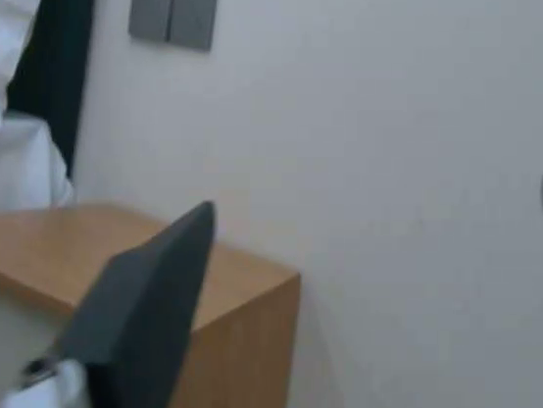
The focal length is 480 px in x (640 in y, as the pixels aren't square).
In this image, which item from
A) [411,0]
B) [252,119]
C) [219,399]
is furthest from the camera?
[252,119]

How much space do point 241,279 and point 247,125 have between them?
220 mm

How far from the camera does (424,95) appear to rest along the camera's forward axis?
2.257 ft

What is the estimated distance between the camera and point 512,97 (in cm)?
63.3

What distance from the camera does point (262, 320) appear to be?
0.668 m

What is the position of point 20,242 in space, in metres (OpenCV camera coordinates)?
(-0.308, 0.035, 0.646)

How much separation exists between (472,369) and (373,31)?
40.9 cm

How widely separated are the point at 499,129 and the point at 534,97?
0.192 feet

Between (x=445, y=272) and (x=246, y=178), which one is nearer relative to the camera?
(x=445, y=272)

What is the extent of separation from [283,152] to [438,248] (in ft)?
0.900

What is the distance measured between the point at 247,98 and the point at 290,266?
0.733ft

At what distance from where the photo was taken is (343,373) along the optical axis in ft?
2.491

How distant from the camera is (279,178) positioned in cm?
79.6

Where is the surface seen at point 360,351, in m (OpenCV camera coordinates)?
(0.141, 0.174, 0.746)

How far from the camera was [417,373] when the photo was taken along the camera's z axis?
708mm

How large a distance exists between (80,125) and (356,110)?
54.7 cm

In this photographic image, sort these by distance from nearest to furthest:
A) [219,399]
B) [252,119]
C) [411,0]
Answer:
[219,399] < [411,0] < [252,119]

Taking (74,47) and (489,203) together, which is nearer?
(489,203)

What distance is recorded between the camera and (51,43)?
35.89 inches

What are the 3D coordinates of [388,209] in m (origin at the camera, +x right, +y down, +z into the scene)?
(0.181, 0.007, 0.718)

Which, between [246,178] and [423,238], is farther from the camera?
[246,178]

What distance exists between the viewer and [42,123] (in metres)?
0.915

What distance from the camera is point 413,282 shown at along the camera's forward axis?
0.706m
